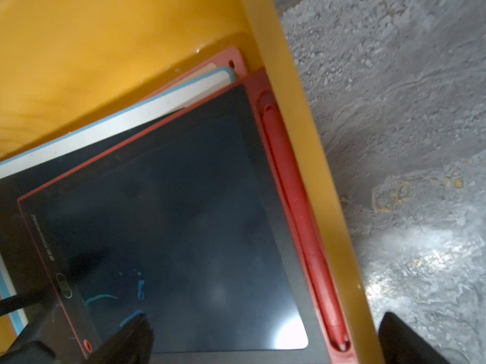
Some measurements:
Prompt: What's the distance from the claw tips to the tablet at pixel (174, 220), in mm? Roughly is fine.
Response: 80 mm

